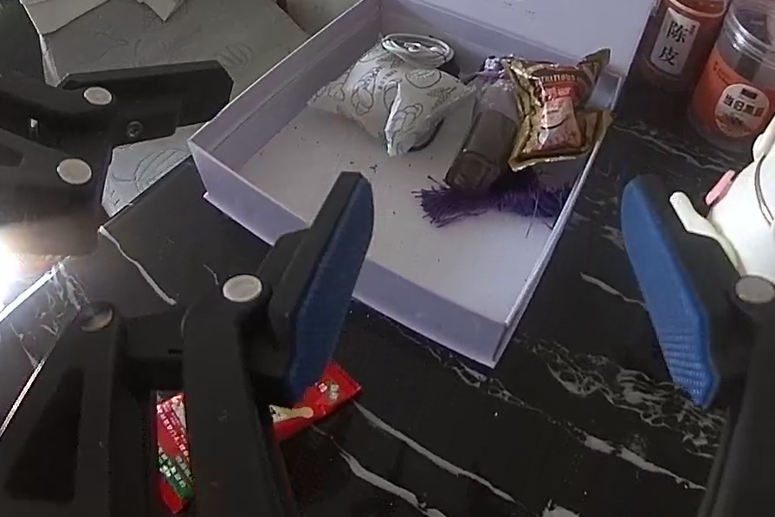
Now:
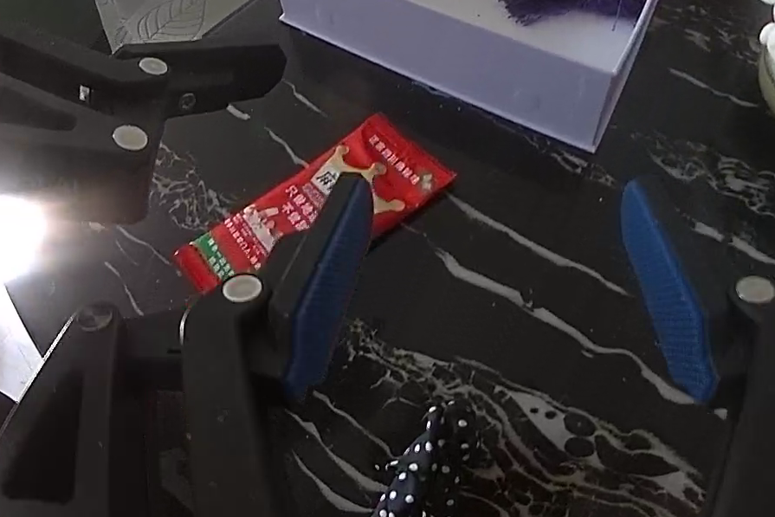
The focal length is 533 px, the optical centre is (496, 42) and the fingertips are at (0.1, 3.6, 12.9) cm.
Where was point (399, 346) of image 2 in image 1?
out of view
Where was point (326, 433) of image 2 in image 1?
out of view
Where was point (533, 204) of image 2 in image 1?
[432, 415]
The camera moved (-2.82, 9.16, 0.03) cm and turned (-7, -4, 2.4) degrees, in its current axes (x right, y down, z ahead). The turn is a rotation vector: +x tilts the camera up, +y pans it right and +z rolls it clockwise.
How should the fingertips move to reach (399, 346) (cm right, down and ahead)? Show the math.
Same point in image 1: out of view, so can't triangulate
Depth by eye ≈ 20.3 cm
Right of the camera ≈ -4.2 cm
Down from the camera ≈ 13.3 cm
Offset = (right, down, depth) - fingertips = (-4.2, 13.3, 20.3) - (0.1, 3.6, 12.9) = (-4.3, 9.7, 7.4) cm
Between the fingers? no
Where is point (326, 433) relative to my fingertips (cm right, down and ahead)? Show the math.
Same point in image 1: out of view, so can't triangulate
Depth by eye ≈ 16.9 cm
Right of the camera ≈ -7.1 cm
Down from the camera ≈ 16.2 cm
Offset = (right, down, depth) - fingertips = (-7.1, 16.2, 16.9) - (0.1, 3.6, 12.9) = (-7.2, 12.6, 4.0) cm
Between the fingers? no
